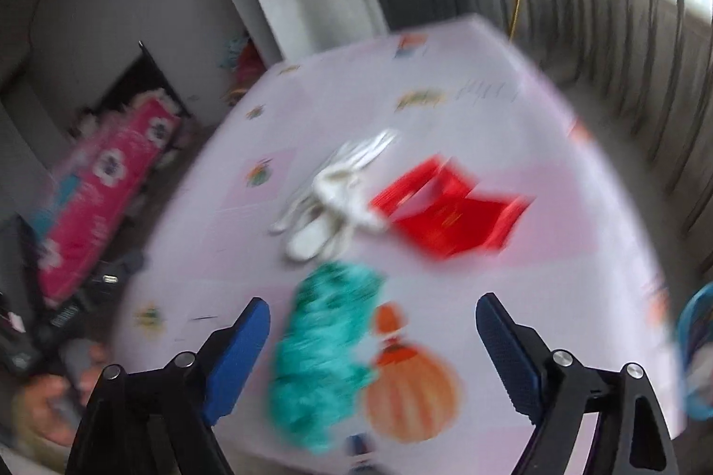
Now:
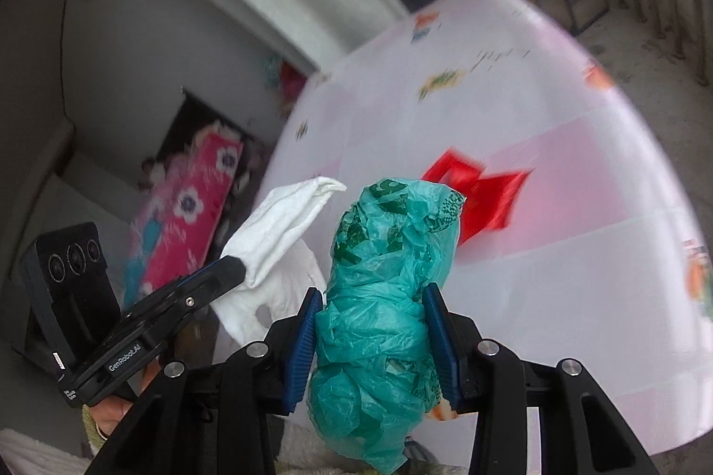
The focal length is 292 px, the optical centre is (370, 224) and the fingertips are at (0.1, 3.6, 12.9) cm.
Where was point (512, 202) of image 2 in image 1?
[514, 223]
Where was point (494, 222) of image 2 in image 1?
[492, 240]
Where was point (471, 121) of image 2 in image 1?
[451, 142]
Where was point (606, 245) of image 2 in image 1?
[582, 275]
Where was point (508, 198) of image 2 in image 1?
[510, 218]
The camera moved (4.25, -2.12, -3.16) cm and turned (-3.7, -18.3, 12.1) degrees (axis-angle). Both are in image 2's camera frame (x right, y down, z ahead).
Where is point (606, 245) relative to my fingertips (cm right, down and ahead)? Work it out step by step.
Same point in image 1: (582, 275)
Lens distortion: significant, but it mostly cancels in the depth
Without the rotation = (582, 275) rotated by (3.7, 18.3, -12.1) degrees = (781, 197)
Shift in x = 781 − 606 = 175 px
Pixels from centre = 781 − 370 = 411 px
Depth = (focal length × move right − pixels from centre × move ahead) / shift = (292 × 4.25 − 411 × (-3.16)) / 175 = (1241 − (-1298.76)) / 175 = 2539.76 / 175 = 14.5 cm
Right of the camera ≈ 15.5 cm
Down from the camera ≈ 1.4 cm
From the fingertips = (right, down, depth) − fingertips = (15.5, 1.4, 14.5) − (0.1, 3.6, 12.9) = (15.4, -2.2, 1.6) cm
Between the fingers? no
